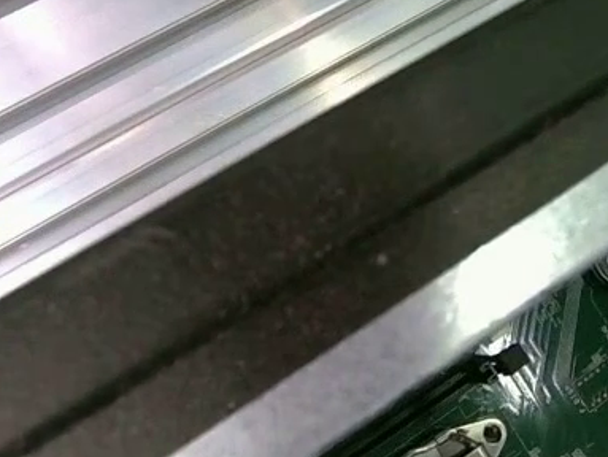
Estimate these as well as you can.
Between the surface at column 540, row 164 and the surface at column 81, row 176, the object deeper in the scene is the surface at column 81, row 176.
In this photo, of the surface at column 42, row 75 and the surface at column 408, row 84, the more distant one is the surface at column 42, row 75.
Straight-line distance, the surface at column 42, row 75 to the surface at column 219, row 157: 7 centimeters.
The photo places the surface at column 72, row 107 at a depth of 22 centimeters.
As far as I can tell, the surface at column 219, row 157 is 22 centimeters from the camera.
The direct distance between the surface at column 540, row 164 and the surface at column 81, row 176 works out to 19 centimeters.
Looking through the camera, the surface at column 157, row 135 is about 22 centimeters away.
